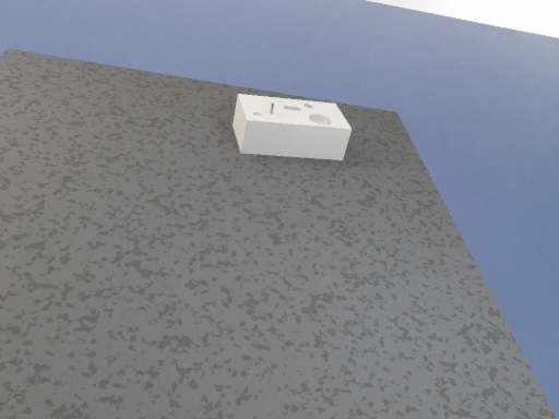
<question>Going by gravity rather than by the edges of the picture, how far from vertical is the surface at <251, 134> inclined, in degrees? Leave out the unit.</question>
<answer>0</answer>
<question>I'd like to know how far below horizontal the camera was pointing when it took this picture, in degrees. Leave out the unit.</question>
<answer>33</answer>
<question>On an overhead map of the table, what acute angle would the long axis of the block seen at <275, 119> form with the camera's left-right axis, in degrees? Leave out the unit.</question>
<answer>12</answer>
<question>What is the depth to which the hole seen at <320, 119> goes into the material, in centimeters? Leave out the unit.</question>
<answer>1.1</answer>
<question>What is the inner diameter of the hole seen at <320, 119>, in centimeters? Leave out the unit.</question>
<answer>4.1</answer>
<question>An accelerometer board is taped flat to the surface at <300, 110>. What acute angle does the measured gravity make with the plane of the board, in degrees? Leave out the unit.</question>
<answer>88</answer>
